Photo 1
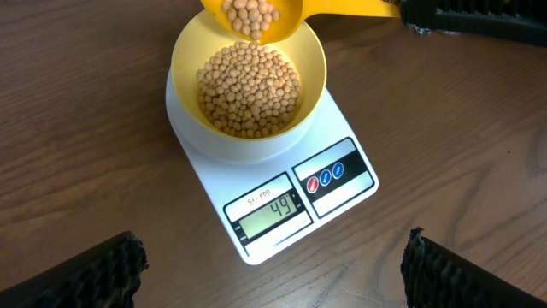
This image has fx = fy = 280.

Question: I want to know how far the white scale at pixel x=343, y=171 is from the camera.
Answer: 26.8 cm

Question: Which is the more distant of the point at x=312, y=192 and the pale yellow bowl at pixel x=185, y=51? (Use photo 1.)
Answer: the point at x=312, y=192

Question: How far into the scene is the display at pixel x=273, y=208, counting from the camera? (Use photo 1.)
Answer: 25.5 cm

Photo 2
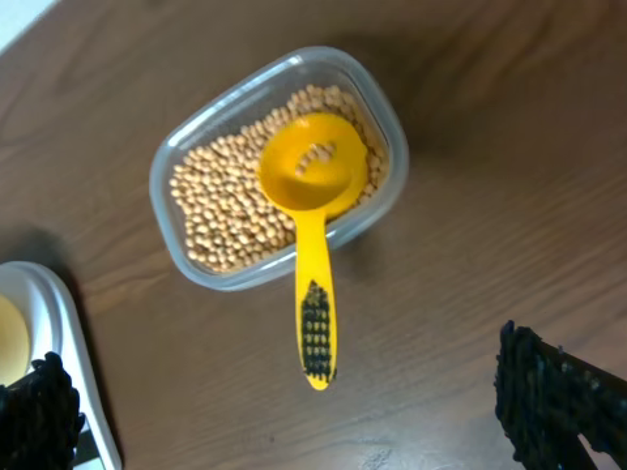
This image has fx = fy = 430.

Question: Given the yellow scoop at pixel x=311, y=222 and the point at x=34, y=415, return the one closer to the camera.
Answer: the point at x=34, y=415

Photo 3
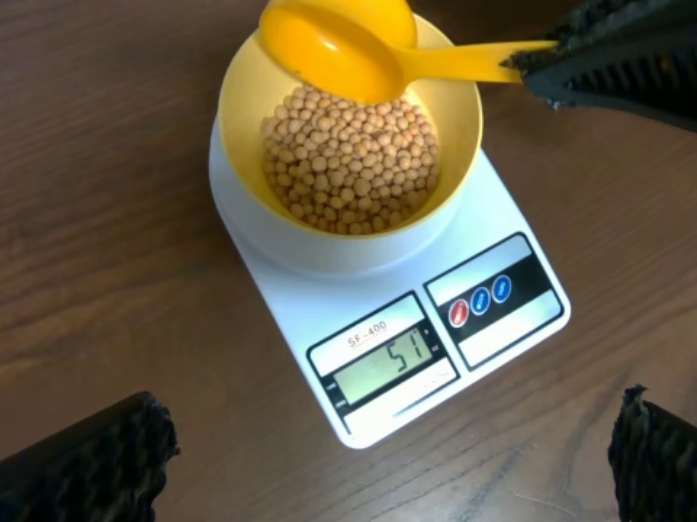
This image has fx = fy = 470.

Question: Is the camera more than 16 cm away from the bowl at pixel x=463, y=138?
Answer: yes

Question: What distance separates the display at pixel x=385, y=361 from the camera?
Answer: 25.3 cm

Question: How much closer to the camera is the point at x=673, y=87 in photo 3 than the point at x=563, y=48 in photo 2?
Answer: 14.6 cm

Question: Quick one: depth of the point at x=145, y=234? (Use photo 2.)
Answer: 36.0 cm

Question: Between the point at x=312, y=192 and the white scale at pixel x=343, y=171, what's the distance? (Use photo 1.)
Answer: 3.7 cm

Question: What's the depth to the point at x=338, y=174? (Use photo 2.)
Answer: 26.5 cm

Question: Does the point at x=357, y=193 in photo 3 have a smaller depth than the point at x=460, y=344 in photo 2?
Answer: yes

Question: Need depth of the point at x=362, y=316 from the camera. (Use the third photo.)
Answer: 25.3 cm

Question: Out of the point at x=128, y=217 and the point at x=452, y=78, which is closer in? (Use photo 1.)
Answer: the point at x=128, y=217

